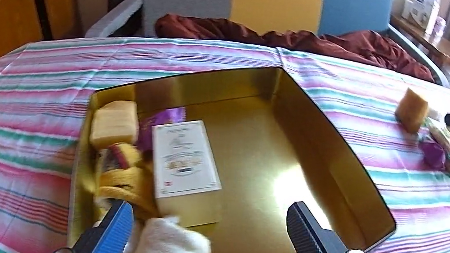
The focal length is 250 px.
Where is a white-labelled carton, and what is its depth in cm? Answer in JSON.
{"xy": [186, 164], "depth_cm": 22.1}
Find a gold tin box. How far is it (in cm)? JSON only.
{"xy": [293, 160], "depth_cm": 29.8}
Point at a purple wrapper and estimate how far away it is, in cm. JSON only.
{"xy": [165, 117], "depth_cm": 30.4}
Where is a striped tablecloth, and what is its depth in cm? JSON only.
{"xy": [4, 136], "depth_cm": 31.9}
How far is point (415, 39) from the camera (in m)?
0.88
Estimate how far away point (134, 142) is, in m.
0.28
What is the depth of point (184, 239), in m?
0.18
